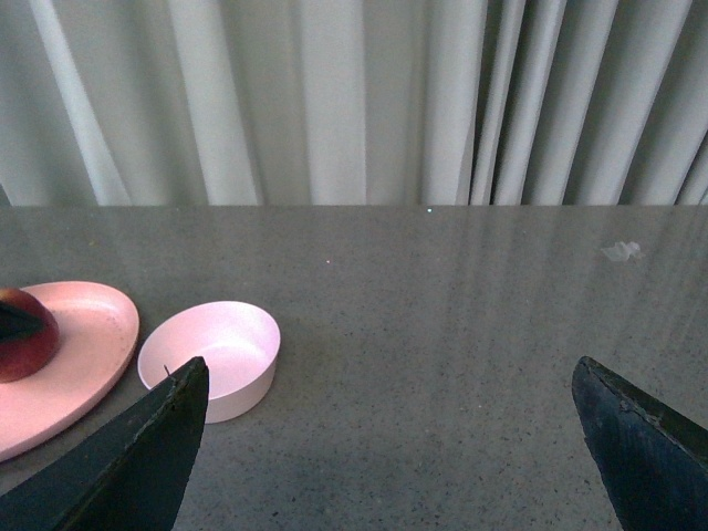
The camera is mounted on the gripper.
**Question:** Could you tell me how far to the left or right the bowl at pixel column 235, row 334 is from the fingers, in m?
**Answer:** Approximately 0.127 m to the left.

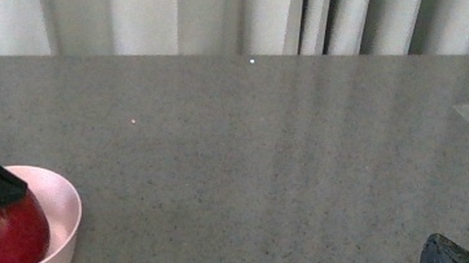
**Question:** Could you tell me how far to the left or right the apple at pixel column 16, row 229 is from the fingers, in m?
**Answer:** Approximately 0.111 m to the left.

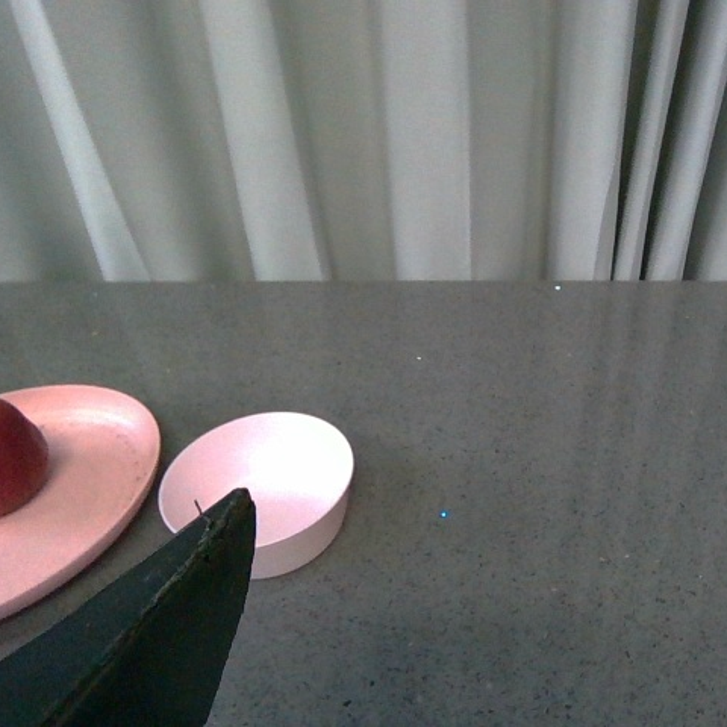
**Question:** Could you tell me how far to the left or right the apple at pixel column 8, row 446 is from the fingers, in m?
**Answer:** Approximately 0.304 m to the left.

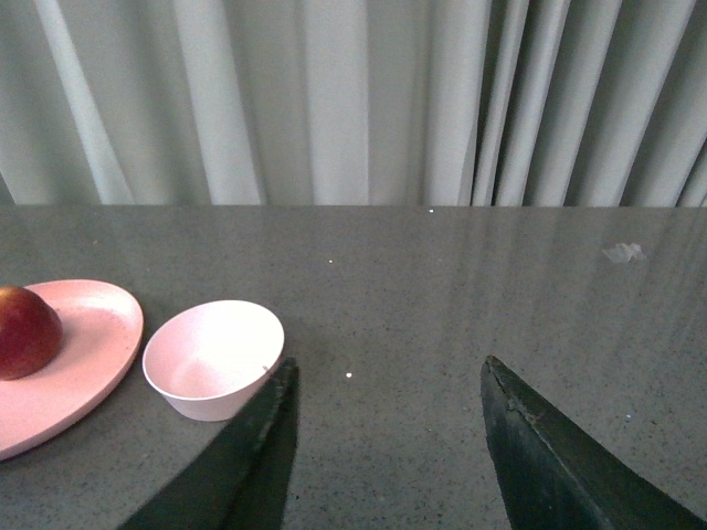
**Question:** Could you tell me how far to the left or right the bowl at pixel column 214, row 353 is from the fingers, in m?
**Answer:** Approximately 0.145 m to the left.

